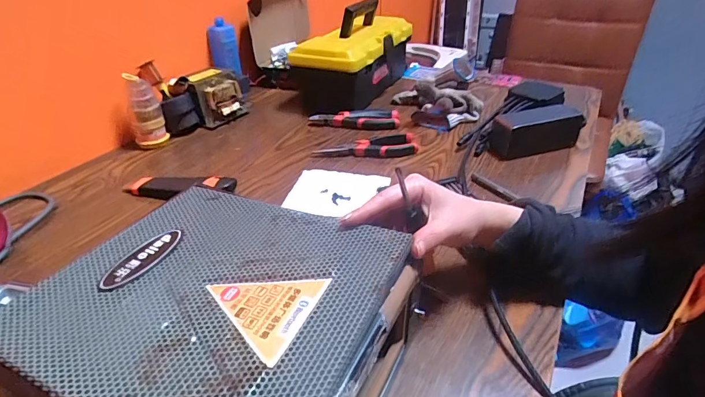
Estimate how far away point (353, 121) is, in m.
0.725
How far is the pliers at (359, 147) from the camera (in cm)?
65.1
